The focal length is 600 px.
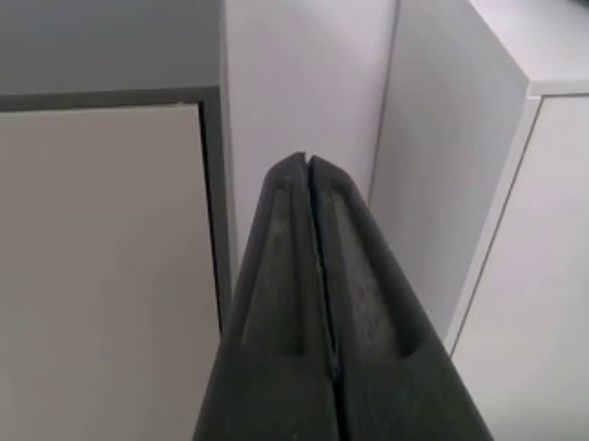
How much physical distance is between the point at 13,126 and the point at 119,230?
0.09 metres

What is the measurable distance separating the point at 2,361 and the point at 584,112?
457 millimetres

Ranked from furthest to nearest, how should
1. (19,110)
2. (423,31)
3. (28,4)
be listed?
(423,31)
(28,4)
(19,110)

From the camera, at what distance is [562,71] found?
34.7 centimetres

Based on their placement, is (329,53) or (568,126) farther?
(329,53)

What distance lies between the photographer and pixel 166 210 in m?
0.37

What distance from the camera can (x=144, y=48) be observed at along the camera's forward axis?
13.98 inches

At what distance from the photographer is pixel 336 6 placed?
23.28 inches

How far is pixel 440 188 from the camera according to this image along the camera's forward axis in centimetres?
50.1

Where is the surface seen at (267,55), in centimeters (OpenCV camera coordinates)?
(-3.0, -17.2, 62.5)

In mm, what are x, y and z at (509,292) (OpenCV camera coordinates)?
(160, 54, 471)

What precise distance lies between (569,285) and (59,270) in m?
0.37

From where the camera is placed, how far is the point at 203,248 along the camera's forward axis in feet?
1.31

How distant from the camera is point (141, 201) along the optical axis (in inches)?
14.48

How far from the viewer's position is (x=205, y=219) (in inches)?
15.01

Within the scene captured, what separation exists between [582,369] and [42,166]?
1.596ft

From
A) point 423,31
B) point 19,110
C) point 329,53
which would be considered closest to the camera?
point 19,110

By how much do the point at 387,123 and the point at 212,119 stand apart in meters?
0.35

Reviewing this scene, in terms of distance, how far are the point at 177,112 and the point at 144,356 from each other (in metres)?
0.24

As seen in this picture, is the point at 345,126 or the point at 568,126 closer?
the point at 568,126

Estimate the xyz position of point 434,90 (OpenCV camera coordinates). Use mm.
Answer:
(112, -106, 498)

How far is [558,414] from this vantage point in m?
0.62

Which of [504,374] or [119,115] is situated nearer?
[119,115]
